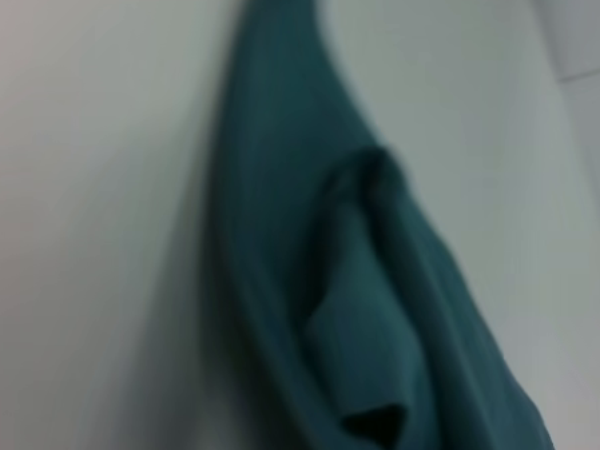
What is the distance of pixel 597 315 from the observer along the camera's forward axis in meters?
0.861

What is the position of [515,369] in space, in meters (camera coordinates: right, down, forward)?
(0.127, 0.086, 0.490)

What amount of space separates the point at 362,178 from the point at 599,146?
2.613ft

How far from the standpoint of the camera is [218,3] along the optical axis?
24.9 centimetres

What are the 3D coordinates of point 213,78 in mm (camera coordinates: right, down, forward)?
(-25, -43, 237)

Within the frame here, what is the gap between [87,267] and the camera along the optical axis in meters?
0.173

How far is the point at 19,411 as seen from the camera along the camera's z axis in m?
0.149

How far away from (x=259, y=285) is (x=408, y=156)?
18.2 centimetres

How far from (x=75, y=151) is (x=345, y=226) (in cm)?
11.3

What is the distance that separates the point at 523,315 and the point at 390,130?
224 millimetres

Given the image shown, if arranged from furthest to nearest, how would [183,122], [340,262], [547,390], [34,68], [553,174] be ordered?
[553,174] → [547,390] → [340,262] → [183,122] → [34,68]

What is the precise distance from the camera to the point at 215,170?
22.7 centimetres

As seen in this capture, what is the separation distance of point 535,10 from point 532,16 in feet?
0.104

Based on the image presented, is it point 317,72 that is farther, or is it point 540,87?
point 540,87

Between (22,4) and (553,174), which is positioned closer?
(22,4)

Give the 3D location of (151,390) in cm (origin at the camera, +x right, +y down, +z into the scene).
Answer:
(-3.3, 3.7, 18.4)

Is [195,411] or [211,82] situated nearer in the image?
[195,411]

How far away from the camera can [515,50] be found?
0.741m

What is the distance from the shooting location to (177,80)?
0.720ft

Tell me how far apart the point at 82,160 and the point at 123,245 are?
0.070ft

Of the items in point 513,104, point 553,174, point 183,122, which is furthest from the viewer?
point 553,174

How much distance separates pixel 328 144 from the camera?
28.6 cm

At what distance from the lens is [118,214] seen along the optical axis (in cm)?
18.6
